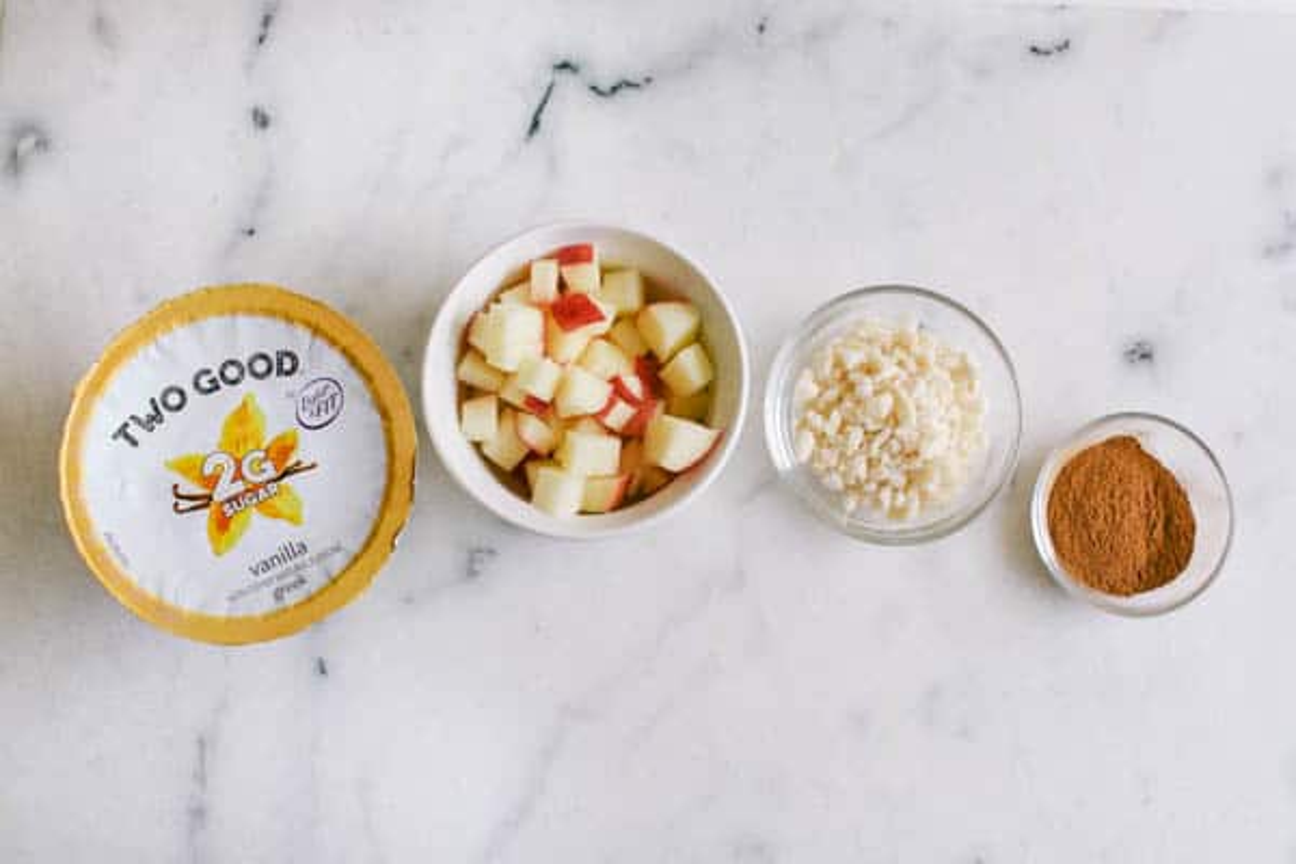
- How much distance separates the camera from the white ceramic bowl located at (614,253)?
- 57.8 centimetres
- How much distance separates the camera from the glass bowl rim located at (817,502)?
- 58.6 centimetres
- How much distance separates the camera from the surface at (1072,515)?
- 58.9 centimetres
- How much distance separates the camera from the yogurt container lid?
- 56.1 centimetres
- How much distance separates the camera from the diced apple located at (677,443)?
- 56.4 centimetres
